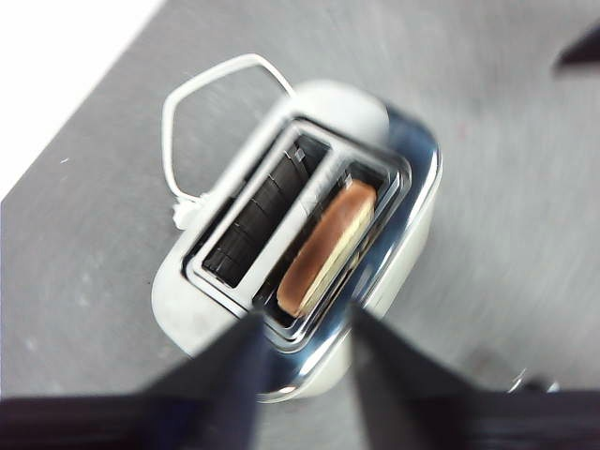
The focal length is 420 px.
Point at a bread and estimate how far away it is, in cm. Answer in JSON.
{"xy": [325, 250], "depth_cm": 28.2}
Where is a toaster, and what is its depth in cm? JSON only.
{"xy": [328, 136], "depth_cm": 35.5}
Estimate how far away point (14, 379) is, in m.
0.535
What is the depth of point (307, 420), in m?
0.451
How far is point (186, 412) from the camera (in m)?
0.064
